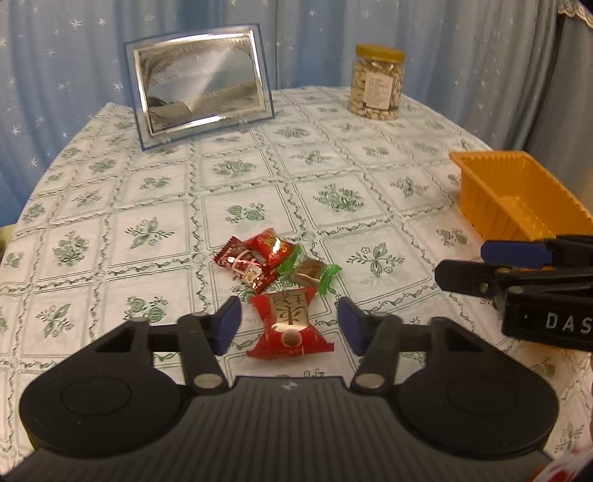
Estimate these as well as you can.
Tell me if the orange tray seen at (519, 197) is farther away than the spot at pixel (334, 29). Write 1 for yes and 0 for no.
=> 0
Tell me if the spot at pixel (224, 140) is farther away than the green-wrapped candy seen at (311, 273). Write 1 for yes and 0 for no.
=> 1
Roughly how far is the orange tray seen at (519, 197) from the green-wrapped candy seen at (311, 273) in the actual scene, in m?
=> It comes to 0.367 m.
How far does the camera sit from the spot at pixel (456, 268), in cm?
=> The depth is 13.2 cm.
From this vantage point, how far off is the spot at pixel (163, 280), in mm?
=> Close to 214 mm.
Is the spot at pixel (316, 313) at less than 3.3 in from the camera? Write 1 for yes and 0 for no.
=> 0
